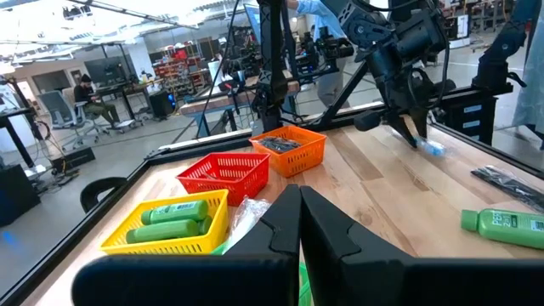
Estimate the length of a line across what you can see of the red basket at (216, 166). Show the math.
Real size ≈ 16.0 cm
Edge pixels: (178, 179), (267, 179)
Size in pixels = 267 - 178 = 89 px
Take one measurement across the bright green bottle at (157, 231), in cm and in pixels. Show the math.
Real size ≈ 10.1 cm
Edge pixels: (126, 235), (198, 227)
Size in pixels = √((198 - 126)² + (235 - 227)²) = 72 px
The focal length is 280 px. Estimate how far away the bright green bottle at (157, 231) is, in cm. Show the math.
Distance = focal length · real size / size in pixels = 280 · 10.1 / 72 = 39.3 cm
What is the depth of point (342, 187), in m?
0.463
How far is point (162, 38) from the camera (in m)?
4.288
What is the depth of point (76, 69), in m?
4.096
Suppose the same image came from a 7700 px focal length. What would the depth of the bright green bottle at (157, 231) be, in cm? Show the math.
Distance = focal length · real size / size in pixels = 7700 · 10.1 / 72 = 1080.1 cm
